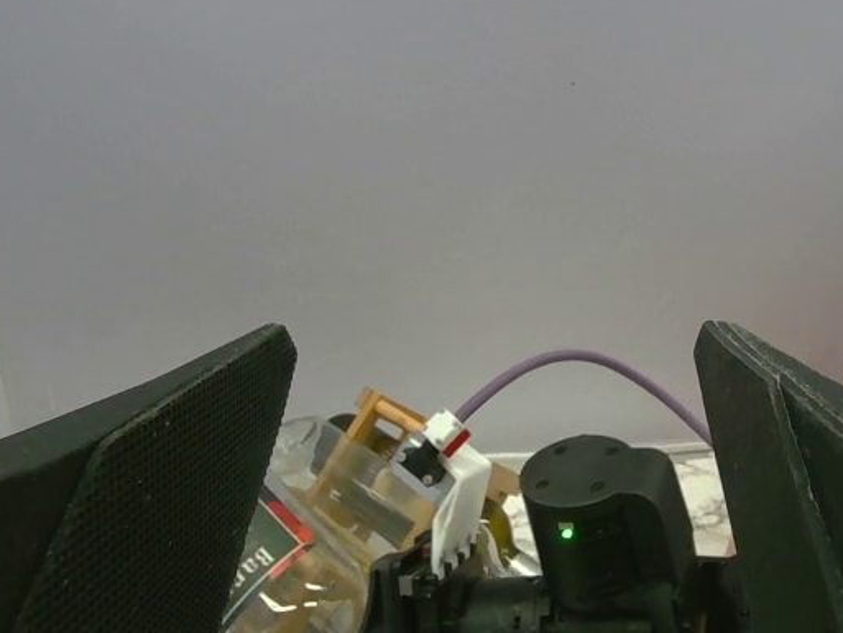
Are my finger tips less than 8 inches off from the bottle near 303,551? -> No
